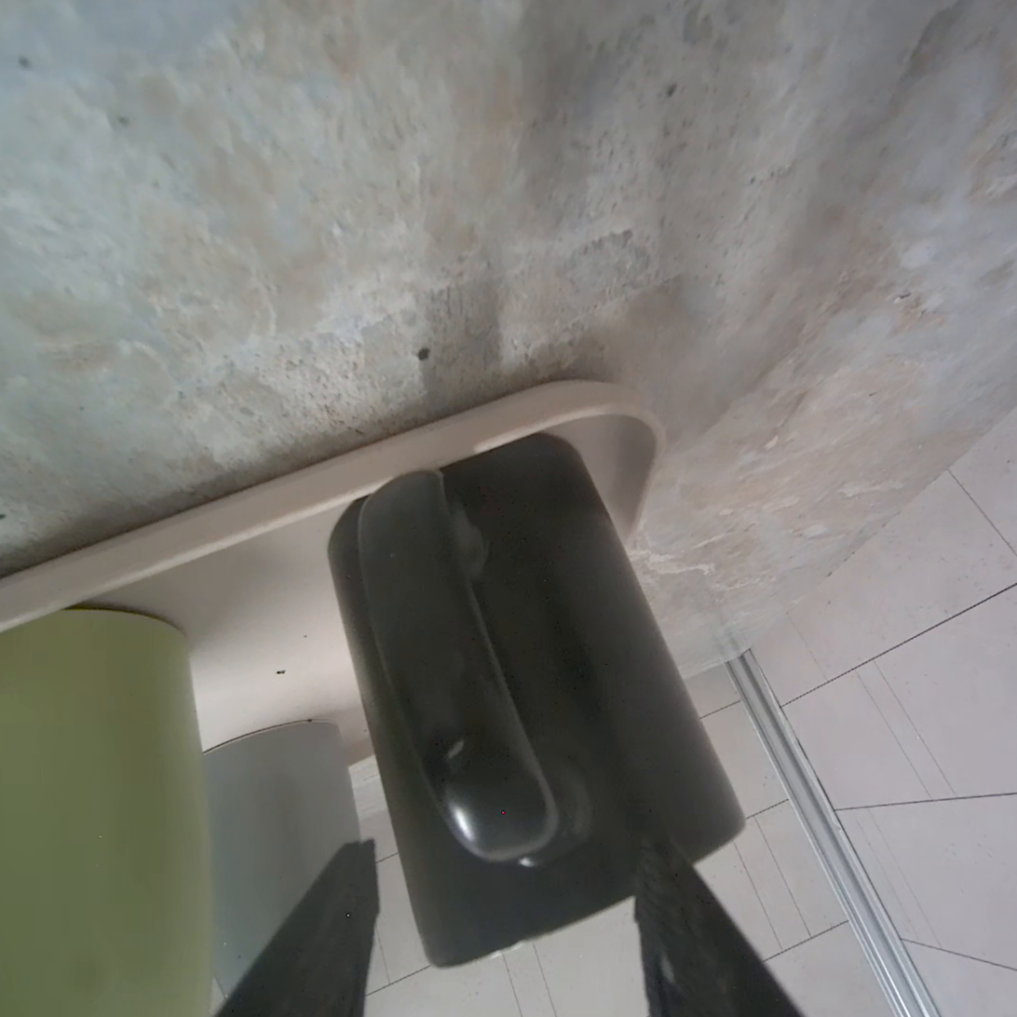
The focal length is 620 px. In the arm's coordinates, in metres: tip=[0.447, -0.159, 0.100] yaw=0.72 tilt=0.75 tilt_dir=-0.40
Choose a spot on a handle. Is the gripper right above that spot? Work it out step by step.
Handle: pixel (477, 742)
Spot straight below the gripper: (340, 398)
Gap right in the image ≈ 0.003 m
Gap up in the image ≈ 0.012 m (as if seen from straight overhead; perspective puts the point's pixel below the landing spot)
Image right, in the arm's axes = (cos(yaw), sin(yaw)) = (cos(0.72), sin(0.72)) = (0.752, 0.659)
Image up, in the arm's axes = (-sin(yaw), cos(yaw)) = (-0.659, 0.752)
Move = gap right · image right + gap up · image up = 0.003 · (0.752, 0.659) + 0.012 · (-0.659, 0.752) = (-0.006, 0.011) m
Goal = tip + move = (0.447, -0.159) + (-0.006, 0.011) = (0.441, -0.148) m
Length of the move = √((-0.006)² + 0.011²) = 0.013 m
Lined up (within 0.02 m)? 0.013 < 0.02, so yes
